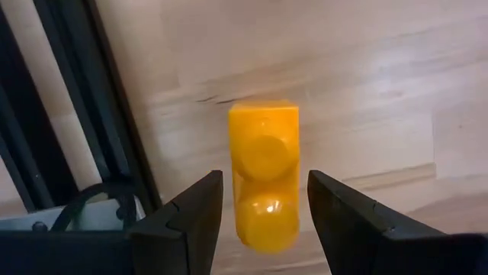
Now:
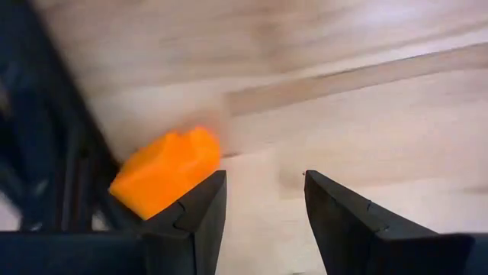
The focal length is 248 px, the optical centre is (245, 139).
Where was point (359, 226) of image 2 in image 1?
on the gripper
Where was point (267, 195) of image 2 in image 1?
out of view
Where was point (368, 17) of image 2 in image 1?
out of view
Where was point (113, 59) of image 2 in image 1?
out of view
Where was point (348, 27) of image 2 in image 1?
out of view
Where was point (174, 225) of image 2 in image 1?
on the gripper
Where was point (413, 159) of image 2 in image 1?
out of view
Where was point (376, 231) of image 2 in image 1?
on the gripper
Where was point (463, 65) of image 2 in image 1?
out of view
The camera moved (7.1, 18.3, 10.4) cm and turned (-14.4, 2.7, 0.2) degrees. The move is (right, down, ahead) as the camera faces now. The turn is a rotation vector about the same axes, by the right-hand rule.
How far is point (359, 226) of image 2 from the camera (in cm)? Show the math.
Same point in image 1: it moves with the camera, so can't triangulate
Estimated depth ≈ 6.5 cm
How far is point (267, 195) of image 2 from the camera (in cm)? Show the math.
Same point in image 1: out of view, so can't triangulate
Estimated depth ≈ 18.3 cm
